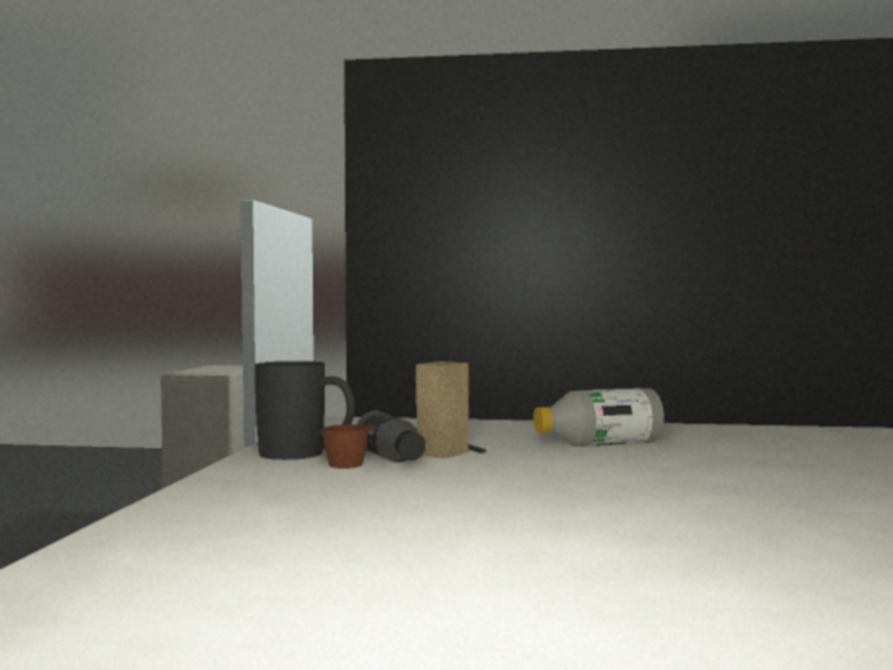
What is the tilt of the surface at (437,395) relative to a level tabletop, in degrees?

approx. 90 deg

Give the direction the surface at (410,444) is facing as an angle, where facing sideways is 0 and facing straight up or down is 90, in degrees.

approx. 1 deg

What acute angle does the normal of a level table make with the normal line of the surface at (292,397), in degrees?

approx. 89 deg

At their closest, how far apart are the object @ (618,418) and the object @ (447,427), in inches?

approx. 3in

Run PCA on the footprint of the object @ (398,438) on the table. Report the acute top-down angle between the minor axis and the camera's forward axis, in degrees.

approx. 62 deg

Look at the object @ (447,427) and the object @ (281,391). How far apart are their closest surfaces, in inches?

approx. 3in

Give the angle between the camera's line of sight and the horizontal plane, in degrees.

approx. 3 deg

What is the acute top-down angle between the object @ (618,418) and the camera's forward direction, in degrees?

approx. 75 deg

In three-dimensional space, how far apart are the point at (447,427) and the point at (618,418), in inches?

approx. 8in

